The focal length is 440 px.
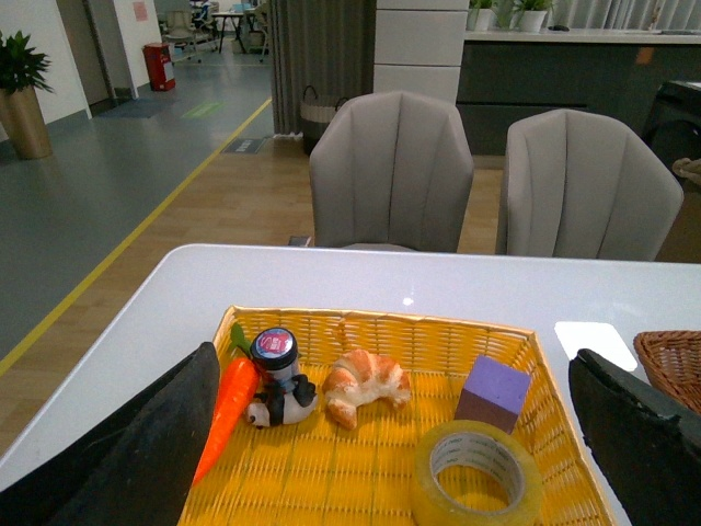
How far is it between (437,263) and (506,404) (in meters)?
0.402

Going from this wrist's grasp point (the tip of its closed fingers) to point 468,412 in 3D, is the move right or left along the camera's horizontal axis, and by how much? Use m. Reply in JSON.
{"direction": "right", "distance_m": 0.116}

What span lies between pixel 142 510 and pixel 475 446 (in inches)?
15.77

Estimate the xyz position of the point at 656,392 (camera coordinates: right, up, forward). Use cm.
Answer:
(5.8, -2.3, 8.2)

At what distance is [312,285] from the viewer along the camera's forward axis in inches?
29.06

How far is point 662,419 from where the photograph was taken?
74 millimetres

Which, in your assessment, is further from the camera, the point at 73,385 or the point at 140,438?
the point at 73,385

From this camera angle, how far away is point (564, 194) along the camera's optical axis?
0.999 metres

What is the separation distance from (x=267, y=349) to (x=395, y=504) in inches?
7.61

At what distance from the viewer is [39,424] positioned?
1.606 ft

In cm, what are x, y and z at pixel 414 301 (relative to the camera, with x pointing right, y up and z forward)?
(10.4, -5.2, 69.6)

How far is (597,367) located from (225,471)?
0.416m

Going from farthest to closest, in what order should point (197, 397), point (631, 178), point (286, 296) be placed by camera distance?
point (631, 178)
point (286, 296)
point (197, 397)

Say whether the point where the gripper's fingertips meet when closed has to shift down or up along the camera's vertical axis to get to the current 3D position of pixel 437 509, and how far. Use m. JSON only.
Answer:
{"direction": "down", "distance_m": 0.172}

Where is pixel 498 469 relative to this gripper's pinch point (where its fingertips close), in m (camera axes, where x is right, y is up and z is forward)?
(0.132, -0.167, 0.307)

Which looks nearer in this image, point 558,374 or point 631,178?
point 558,374

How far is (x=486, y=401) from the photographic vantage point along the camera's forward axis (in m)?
0.435

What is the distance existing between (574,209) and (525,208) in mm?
126

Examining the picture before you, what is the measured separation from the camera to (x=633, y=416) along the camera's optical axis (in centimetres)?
7.9

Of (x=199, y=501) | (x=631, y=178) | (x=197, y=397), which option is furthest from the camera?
(x=631, y=178)

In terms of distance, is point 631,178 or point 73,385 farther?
point 631,178

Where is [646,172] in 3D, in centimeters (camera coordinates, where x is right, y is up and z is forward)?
(66.4, 21.5, 96.6)

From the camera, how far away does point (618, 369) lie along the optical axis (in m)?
0.088

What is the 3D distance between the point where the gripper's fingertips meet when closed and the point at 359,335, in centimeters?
44.0

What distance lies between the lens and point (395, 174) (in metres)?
1.082

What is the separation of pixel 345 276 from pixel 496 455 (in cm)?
41.6

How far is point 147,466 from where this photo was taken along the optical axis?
2.82 inches
